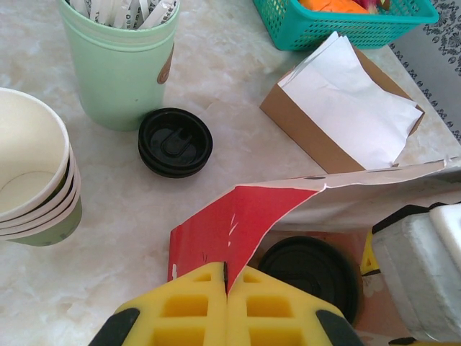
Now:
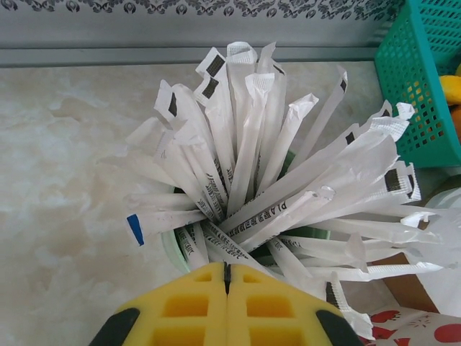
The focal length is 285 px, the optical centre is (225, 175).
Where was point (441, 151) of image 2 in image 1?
[290, 14]
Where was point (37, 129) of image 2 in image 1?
out of view
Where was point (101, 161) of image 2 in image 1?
[16, 52]
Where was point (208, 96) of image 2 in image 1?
out of view
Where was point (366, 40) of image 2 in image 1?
out of view
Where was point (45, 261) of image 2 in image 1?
out of view
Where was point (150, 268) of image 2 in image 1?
[73, 124]
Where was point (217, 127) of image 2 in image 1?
out of view
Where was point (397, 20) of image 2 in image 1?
out of view
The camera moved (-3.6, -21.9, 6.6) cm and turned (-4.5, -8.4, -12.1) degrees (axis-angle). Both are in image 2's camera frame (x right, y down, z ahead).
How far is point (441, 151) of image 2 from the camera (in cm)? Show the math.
Same point in image 1: (290, 14)
Lens distortion: small
With the camera's turn undone = (290, 14) rotated by (4.5, 8.4, 12.1) degrees = (379, -3)
Shift in y = -3 - 151 = -154 px
Pixels from centre = -3 - 175 = -178 px
Depth = (focal length * move down - pixels from centre * move ahead) / shift = (285 * (-21.9) - (-178) * 6.6) / (-154) = (-6241.5 - (-1174.8)) / (-154) = -5066.7 / (-154) = 32.9 cm
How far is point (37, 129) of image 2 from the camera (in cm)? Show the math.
Same point in image 1: out of view, so can't triangulate
Depth by eye: about 30.5 cm
